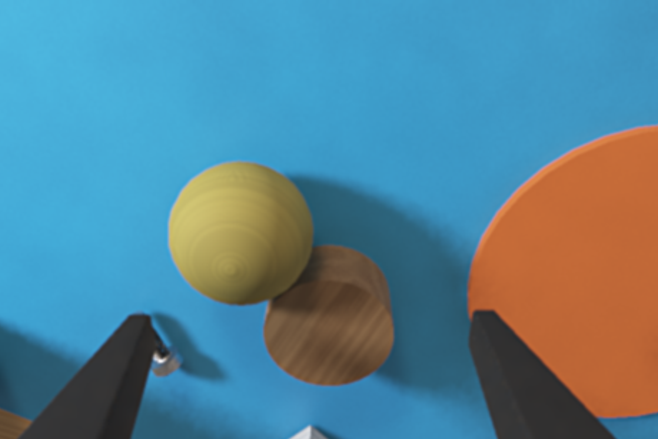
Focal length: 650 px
Prompt: Relative to the gripper, how far over to the left or right is the coaster at 637,266? No need to be exact.
Response: Right 99 millimetres.

Prompt: aim check on the bolt at 163,356, tolerance 44 millimetres
Return a boolean.
Response: False

Prompt: Is the robot's tool lined up with the cylinder at 331,319, allowing 30 millimetres of error? Return a boolean.
Response: True

Prompt: Which is more near to the fingers, the spot at 358,170 or the ball at 241,233?
Response: The ball at 241,233.

Prompt: Would a 77 millimetres advance of the TCP along its approach vector fall short of the bolt at 163,356? Return a boolean.
Response: False

Prompt: Would the coaster at 637,266 remain out ahead of the end effector after it moves 20 millimetres forward? Return a boolean.
Response: True

Prompt: After a 50 millimetres push forward along its pointing axis, is the end effector still shy of the cylinder at 331,319? Return a boolean.
Response: False

